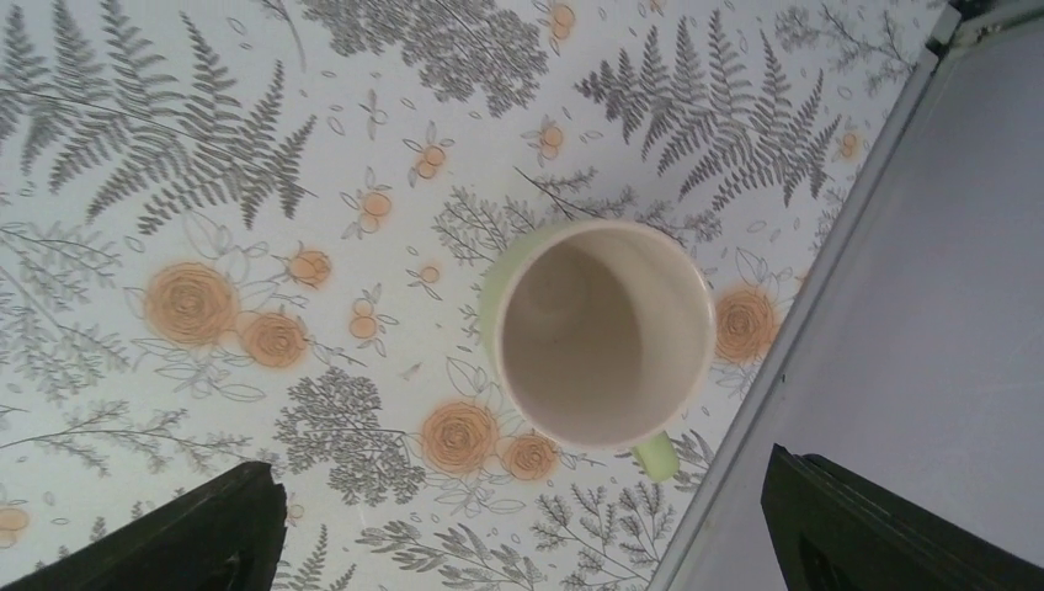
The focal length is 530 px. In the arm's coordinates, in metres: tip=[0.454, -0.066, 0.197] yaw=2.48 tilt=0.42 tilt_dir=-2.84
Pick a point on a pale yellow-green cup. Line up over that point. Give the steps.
Pale yellow-green cup: at (596, 304)
Where the gripper would land: (452, 332)
Error right in the image ≈ 0.074 m
Error up in the image ≈ 0.013 m
Image right, in the arm's axes = (cos(yaw), sin(yaw)) = (cos(2.48), sin(2.48)) = (-0.789, 0.614)
Image up, in the arm's axes = (-sin(yaw), cos(yaw)) = (-0.614, -0.789)
Move = error right × image right + error up × image up = 0.074 × (-0.789, 0.614) + 0.013 × (-0.614, -0.789) = (-0.066, 0.035) m
New position = tip + move = (0.454, -0.066) + (-0.066, 0.035) = (0.388, -0.031) m
Distance to move = √((-0.066)² + 0.035²) = 0.075 m
Already lined up (within 0.02 m)? 0.075 ≥ 0.02, so no
